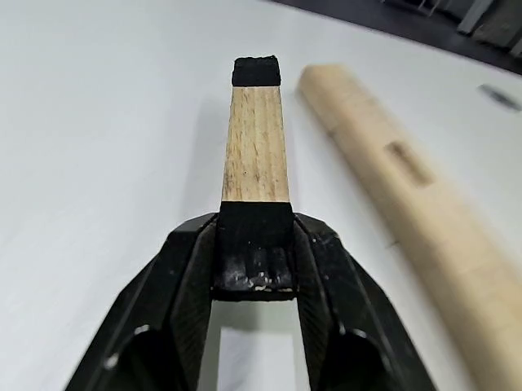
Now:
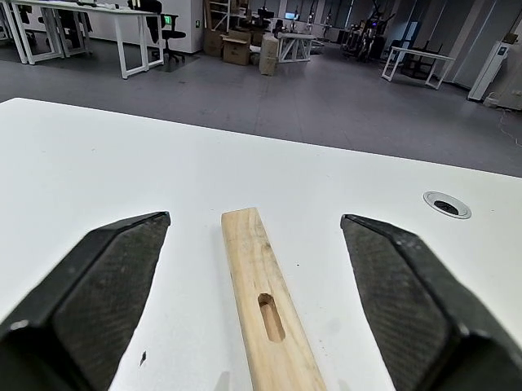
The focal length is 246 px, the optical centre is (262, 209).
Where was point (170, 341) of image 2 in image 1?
hidden
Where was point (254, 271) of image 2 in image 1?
[371, 122]
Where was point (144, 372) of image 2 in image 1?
hidden
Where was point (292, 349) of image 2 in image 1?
[449, 191]
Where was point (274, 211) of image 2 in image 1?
hidden
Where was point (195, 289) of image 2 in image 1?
[293, 147]
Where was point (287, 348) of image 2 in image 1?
[444, 190]
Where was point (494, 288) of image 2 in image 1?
out of view
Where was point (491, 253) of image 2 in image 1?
out of view
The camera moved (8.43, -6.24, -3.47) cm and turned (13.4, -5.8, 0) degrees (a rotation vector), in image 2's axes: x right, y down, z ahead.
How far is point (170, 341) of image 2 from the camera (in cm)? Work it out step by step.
Same point in image 1: hidden, so can't triangulate
Depth ≈ 15.6 cm
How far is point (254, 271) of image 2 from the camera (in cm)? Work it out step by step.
Same point in image 1: (371, 122)
Lens distortion: small
Without the rotation = (371, 122) rotated by (-13.4, 5.8, 0) degrees = (395, 180)
Shift in x = 395 - 254 = 141 px
Pixels from centre = 395 - 262 = 133 px
Depth = (focal length * move right - pixels from centre * move ahead) / shift = (246 * 8.43 - 133 * (-3.47)) / 141 = (2073.78 - (-461.51)) / 141 = 2535.29 / 141 = 18.0 cm
